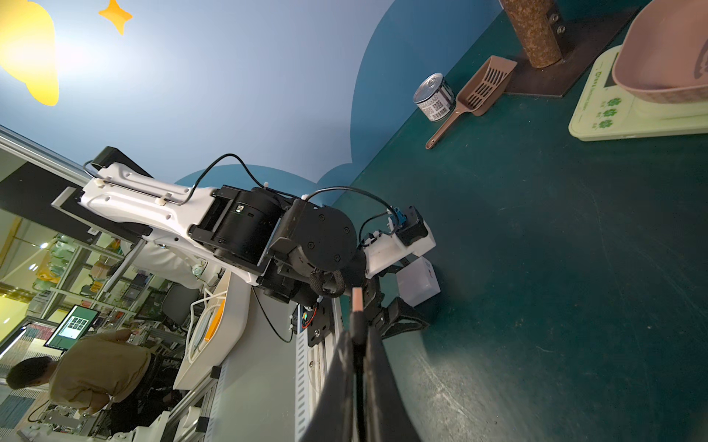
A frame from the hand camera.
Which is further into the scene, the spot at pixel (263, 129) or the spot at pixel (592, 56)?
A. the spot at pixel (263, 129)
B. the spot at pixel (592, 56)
A
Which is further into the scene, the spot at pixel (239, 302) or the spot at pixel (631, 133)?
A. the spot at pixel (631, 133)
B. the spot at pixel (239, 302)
B
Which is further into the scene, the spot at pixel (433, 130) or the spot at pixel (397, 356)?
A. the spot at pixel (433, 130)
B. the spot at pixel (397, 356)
A
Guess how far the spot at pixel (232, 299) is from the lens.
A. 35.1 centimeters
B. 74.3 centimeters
B
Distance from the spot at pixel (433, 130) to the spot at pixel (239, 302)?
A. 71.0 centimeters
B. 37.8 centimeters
A
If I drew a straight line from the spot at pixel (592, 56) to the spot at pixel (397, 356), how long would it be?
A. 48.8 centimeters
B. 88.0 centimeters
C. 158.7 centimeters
A
